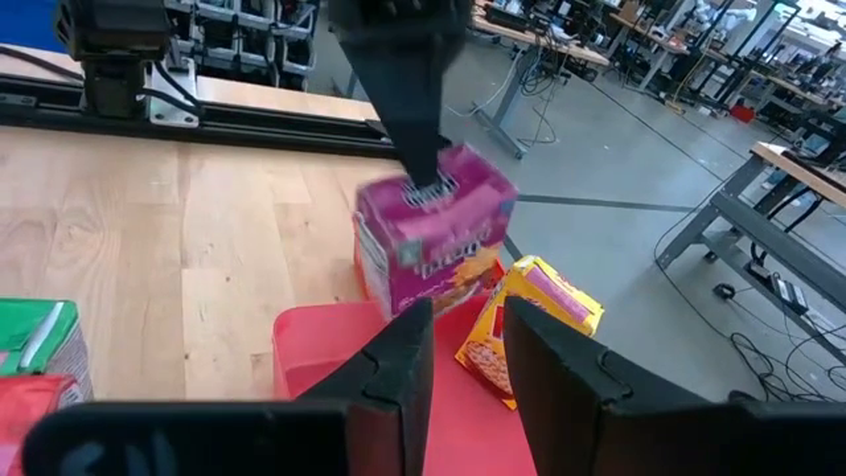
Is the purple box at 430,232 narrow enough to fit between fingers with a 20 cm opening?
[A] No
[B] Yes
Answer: B
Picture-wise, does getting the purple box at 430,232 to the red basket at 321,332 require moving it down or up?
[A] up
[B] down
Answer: B
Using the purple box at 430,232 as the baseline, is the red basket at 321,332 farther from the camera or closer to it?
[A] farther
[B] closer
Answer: A
